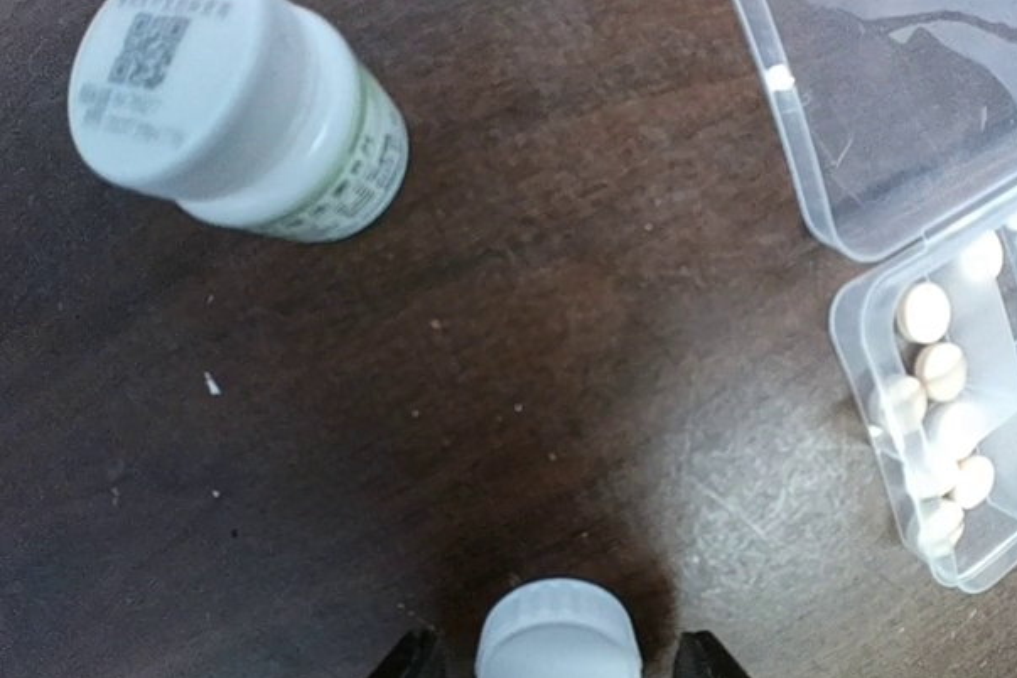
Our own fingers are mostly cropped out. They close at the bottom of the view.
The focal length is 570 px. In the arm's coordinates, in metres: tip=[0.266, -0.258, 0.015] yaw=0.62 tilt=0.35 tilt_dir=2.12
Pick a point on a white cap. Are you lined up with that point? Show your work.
White cap: pixel (560, 656)
Spot straight below the gripper: (560, 660)
Offset right in the picture ~ -0.001 m
Offset up in the picture ~ 0.006 m
Picture right, in the arm's axes = (cos(yaw), sin(yaw)) = (cos(0.62), sin(0.62)) = (0.814, 0.581)
Picture up, in the arm's axes = (-sin(yaw), cos(yaw)) = (-0.581, 0.814)
Move = offset right * picture right + offset up * picture up = -0.001 * (0.814, 0.581) + 0.006 * (-0.581, 0.814) = (-0.004, 0.004) m
Goal = tip + move = (0.266, -0.258) + (-0.004, 0.004) = (0.262, -0.254) m
Length of the move = sqrt((-0.004)**2 + 0.004**2) = 0.006 m
Lined up (within 0.02 m)? 0.006 < 0.02, so yes
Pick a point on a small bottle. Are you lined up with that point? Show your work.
Small bottle: pixel (220, 100)
Spot straight below the gripper: (560, 660)
Offset right in the picture ~ -0.031 m
Offset up in the picture ~ 0.080 m
Picture right, in the arm's axes = (cos(yaw), sin(yaw)) = (cos(0.62), sin(0.62)) = (0.814, 0.581)
Picture up, in the arm's axes = (-sin(yaw), cos(yaw)) = (-0.581, 0.814)
Move = offset right * picture right + offset up * picture up = -0.031 * (0.814, 0.581) + 0.080 * (-0.581, 0.814) = (-0.072, 0.047) m
Goal = tip + move = (0.266, -0.258) + (-0.072, 0.047) = (0.194, -0.211) m
Length of the move = sqrt((-0.072)**2 + 0.047**2) = 0.086 m
Lined up (within 0.02 m)? 0.086 >= 0.02, so no
